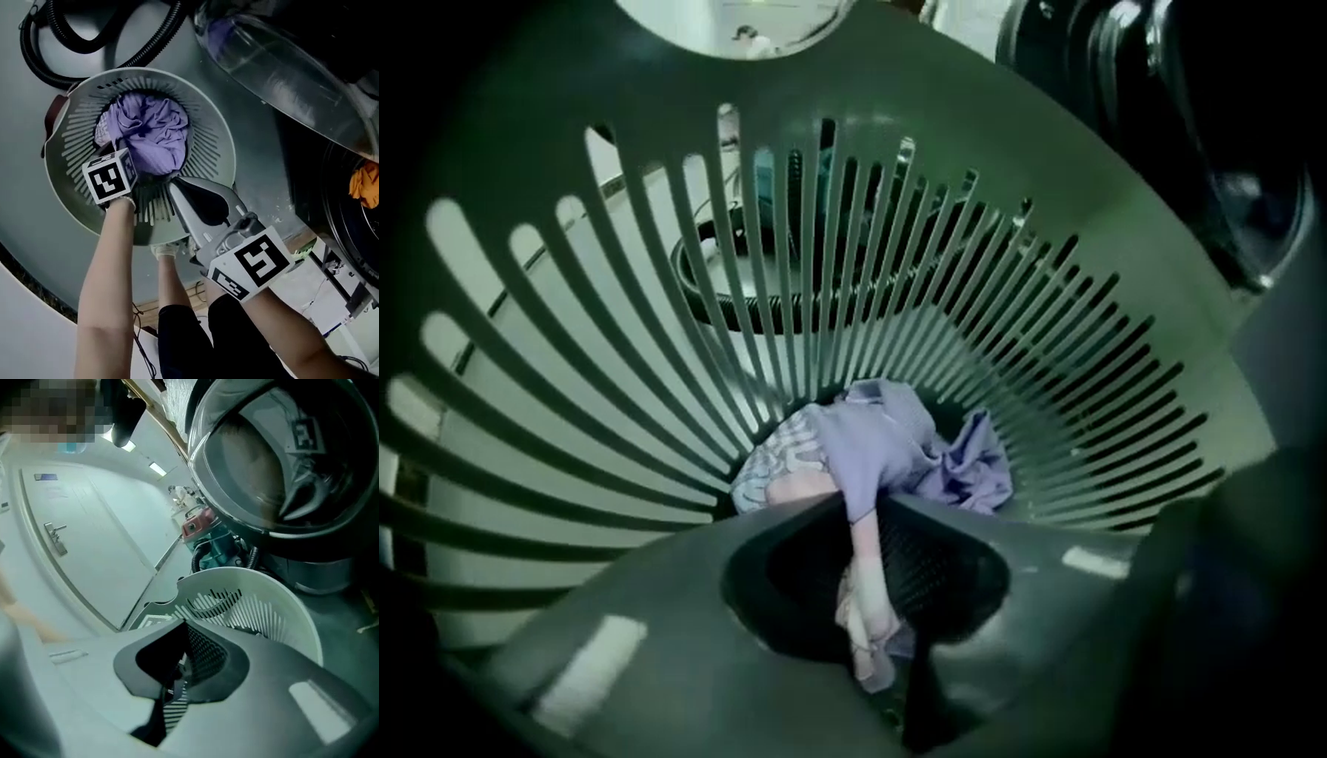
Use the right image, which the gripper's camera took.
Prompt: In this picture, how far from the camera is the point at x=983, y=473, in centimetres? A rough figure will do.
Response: 18 cm.

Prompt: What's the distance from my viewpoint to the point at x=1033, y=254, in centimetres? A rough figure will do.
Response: 11 cm.

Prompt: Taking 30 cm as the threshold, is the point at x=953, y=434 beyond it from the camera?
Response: No.

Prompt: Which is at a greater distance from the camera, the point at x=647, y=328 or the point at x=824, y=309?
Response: The point at x=824, y=309.

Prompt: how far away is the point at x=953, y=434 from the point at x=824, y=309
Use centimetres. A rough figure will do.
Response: 18 cm.

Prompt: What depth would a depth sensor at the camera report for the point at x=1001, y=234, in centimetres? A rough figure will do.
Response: 11 cm.

